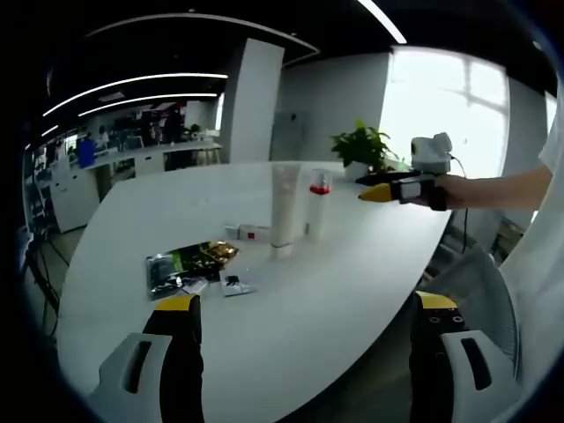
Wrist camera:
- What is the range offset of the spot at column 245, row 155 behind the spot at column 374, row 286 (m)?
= 2.42
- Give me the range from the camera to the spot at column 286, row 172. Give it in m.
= 0.30
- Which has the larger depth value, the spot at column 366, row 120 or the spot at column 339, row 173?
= spot at column 366, row 120
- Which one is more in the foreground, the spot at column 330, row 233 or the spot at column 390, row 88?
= spot at column 330, row 233
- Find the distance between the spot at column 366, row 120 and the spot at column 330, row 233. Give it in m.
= 2.35
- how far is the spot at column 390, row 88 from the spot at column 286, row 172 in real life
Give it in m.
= 2.55
